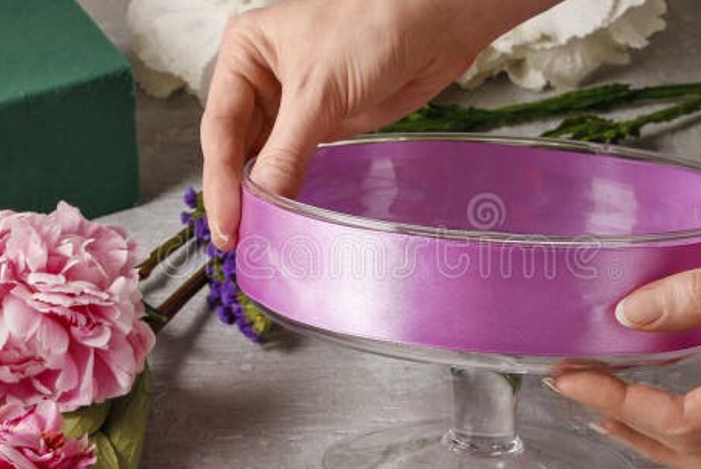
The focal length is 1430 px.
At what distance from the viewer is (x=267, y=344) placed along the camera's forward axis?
1086mm

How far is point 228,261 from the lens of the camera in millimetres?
1083

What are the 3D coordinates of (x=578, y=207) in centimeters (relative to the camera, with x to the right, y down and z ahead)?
(16, -2, 100)

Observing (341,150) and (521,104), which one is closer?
(341,150)

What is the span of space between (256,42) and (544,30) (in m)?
0.50

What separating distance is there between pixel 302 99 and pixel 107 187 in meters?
0.39

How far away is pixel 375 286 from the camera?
778mm

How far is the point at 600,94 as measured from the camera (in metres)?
1.35

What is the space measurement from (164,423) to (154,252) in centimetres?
16

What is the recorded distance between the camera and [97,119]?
1.22 metres

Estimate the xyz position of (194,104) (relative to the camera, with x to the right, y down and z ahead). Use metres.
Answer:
(-0.15, -0.13, 1.42)

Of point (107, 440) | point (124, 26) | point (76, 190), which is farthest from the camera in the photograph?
point (124, 26)

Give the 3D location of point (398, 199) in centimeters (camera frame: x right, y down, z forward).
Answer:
(3, -2, 100)

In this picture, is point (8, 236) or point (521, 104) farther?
point (521, 104)

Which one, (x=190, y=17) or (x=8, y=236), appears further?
(x=190, y=17)

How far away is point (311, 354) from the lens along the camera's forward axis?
1.08 metres

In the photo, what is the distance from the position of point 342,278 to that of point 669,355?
185mm

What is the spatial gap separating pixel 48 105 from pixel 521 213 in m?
0.42

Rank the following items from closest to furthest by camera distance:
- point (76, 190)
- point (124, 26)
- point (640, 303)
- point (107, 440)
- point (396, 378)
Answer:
1. point (640, 303)
2. point (107, 440)
3. point (396, 378)
4. point (76, 190)
5. point (124, 26)

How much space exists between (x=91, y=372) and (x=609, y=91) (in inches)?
26.5

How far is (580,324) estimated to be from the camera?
30.0 inches

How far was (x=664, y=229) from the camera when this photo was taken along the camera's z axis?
0.97m

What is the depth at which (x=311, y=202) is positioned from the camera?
3.19ft
